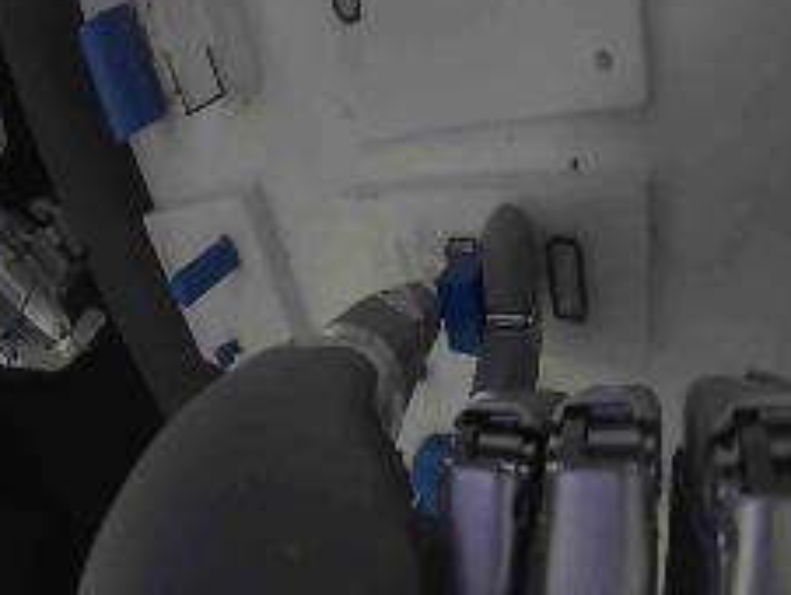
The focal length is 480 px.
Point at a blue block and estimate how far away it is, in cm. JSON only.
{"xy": [124, 71], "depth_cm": 21.7}
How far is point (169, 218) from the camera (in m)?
0.282
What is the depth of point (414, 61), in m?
0.136
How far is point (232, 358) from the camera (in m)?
0.306
